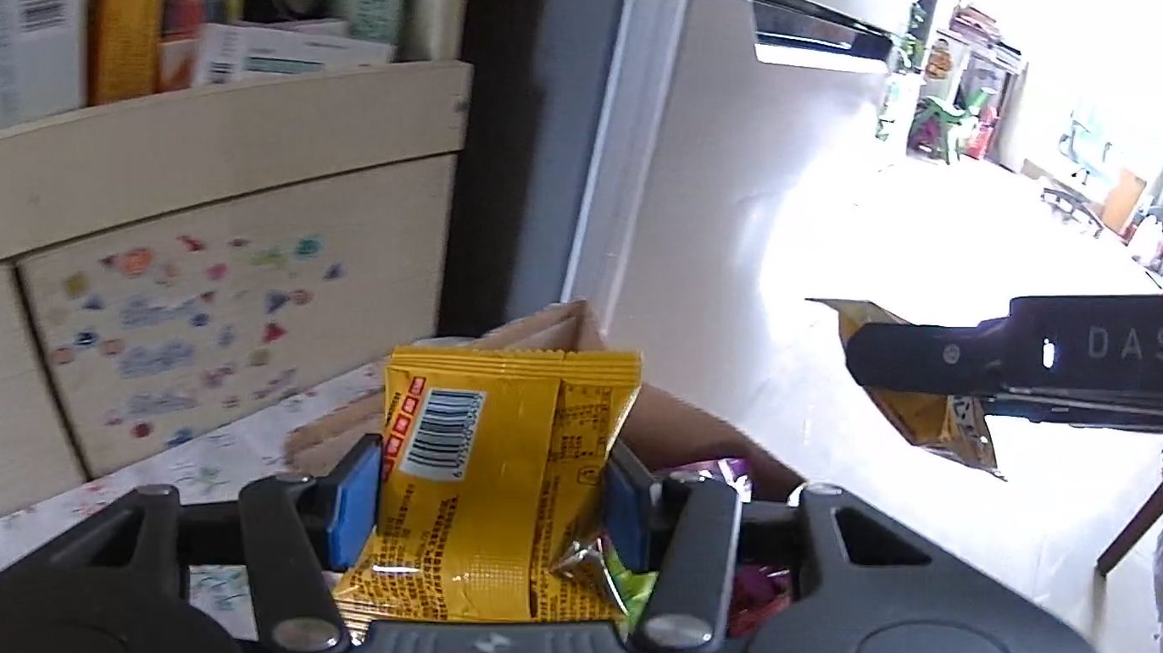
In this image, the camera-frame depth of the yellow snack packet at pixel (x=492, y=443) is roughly thirteen centimetres.
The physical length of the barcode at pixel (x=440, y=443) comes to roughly two centimetres.
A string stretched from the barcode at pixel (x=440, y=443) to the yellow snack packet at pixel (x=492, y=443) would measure one centimetre.
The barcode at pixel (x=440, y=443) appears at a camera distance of thirteen centimetres.
